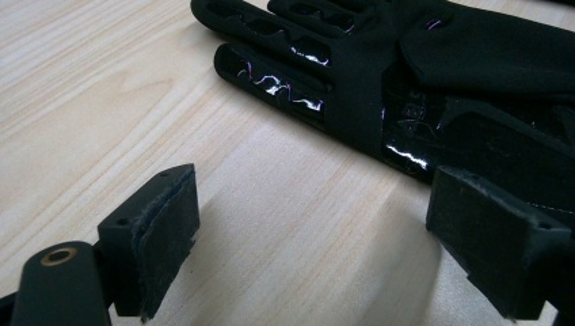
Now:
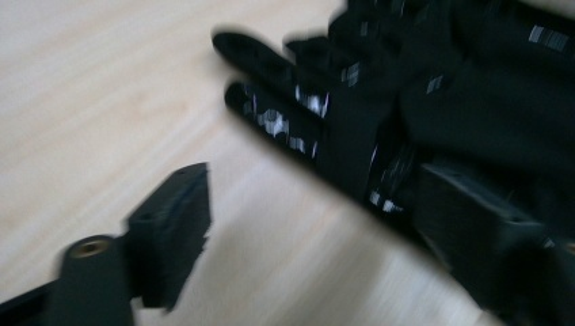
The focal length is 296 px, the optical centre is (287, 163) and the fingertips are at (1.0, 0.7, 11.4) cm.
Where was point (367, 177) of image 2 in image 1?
[381, 131]
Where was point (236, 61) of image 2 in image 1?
[222, 29]
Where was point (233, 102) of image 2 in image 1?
[226, 72]
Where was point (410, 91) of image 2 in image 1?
[410, 36]
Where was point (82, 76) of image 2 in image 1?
[56, 59]
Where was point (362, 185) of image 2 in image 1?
[377, 140]
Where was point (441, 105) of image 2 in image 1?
[445, 45]
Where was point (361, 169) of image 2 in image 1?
[373, 123]
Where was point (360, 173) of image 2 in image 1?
[372, 127]
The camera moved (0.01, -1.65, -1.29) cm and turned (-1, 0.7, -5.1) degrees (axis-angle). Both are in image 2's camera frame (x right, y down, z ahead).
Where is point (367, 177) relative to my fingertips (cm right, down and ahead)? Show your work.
Match in image 1: (381, 131)
Lens distortion: small
With the camera's turn undone = (381, 131) rotated by (1, -0.7, 5.1) degrees = (380, 134)
Parallax in y = 134 − 177 = -43 px
Pixels from centre = 134 − 163 = -29 px
Depth = (focal length × move down − pixels from centre × move ahead) ÷ parallax = (296 × (-1.65) − (-29) × (-1.29)) ÷ (-43) = (-488.4 − 37.41) ÷ (-43) = -525.81 ÷ (-43) = 12.2 cm
Right of the camera = (x − centre x) × depth ÷ focal length = (367 − 287) × 12.2 ÷ 296 = 3.3 cm
Down from the camera = (y − centre y) × depth ÷ focal length = (177 − 163) × 12.2 ÷ 296 = 0.6 cm
From the fingertips = (right, down, depth) − fingertips = (3.3, 0.6, 12.2) − (1.0, 0.7, 11.4) = (2.3, -0.1, 0.8) cm
Would the fingertips close on that exact spot? maybe
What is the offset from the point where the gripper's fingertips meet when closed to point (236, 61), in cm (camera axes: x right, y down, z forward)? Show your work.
Match in image 1: (222, 29)
Lens distortion: small
With the camera's turn undone = (222, 29) rotated by (1, -0.7, 5.1) degrees = (230, 17)
Parallax in y = 17 − 61 = -44 px
Pixels from centre = 17 − 163 = -146 px
Depth = (focal length × move down − pixels from centre × move ahead) ÷ parallax = (296 × (-1.65) − (-146) × (-1.29)) ÷ (-44) = (-488.4 − 188.34) ÷ (-44) = -676.74 ÷ (-44) = 15.4 cm
Right of the camera = (x − centre x) × depth ÷ focal length = (236 − 287) × 15.4 ÷ 296 = -2.7 cm
Down from the camera = (y − centre y) × depth ÷ focal length = (61 − 163) × 15.4 ÷ 296 = -5.3 cm
From the fingertips = (right, down, depth) − fingertips = (-2.7, -5.3, 15.4) − (1.0, 0.7, 11.4) = (-3.7, -6.0, 4.0) cm
Would the fingertips close on that exact spot? no
